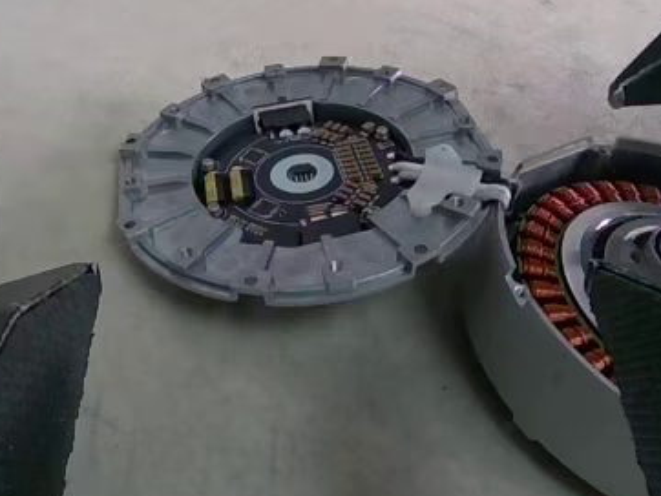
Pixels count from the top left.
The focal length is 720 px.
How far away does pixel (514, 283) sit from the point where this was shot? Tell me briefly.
I'd say 125 mm.

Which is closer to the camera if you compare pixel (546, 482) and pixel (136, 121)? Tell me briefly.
Pixel (546, 482).

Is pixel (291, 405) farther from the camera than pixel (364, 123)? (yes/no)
No

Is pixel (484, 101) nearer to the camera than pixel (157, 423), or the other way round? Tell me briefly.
Should be pixel (157, 423).

